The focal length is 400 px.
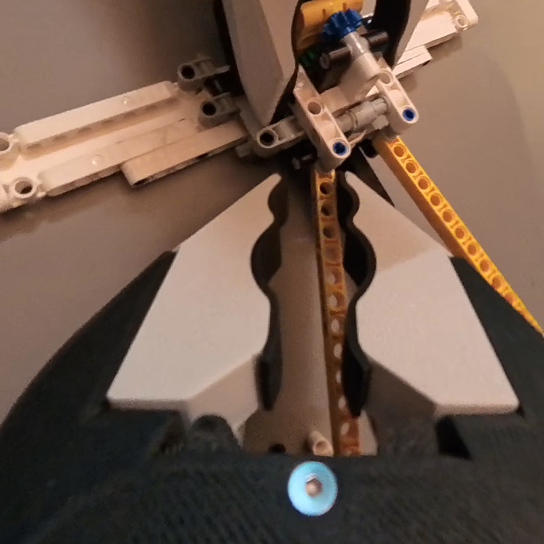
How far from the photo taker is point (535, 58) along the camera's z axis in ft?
0.703

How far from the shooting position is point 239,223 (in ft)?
0.344

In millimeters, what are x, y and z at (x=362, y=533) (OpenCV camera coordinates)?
(11, 29, 50)

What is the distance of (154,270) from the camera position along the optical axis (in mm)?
93

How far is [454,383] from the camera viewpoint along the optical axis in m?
0.067

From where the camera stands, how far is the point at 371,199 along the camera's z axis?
0.111 m

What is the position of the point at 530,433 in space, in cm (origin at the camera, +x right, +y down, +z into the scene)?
(3.9, 2.3, 6.0)

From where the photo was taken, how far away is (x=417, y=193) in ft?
0.487

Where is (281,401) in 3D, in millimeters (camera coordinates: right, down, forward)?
(6, 52, 179)

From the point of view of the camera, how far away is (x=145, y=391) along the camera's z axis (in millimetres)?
71

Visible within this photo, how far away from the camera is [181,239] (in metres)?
0.162

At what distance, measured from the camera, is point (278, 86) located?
118mm
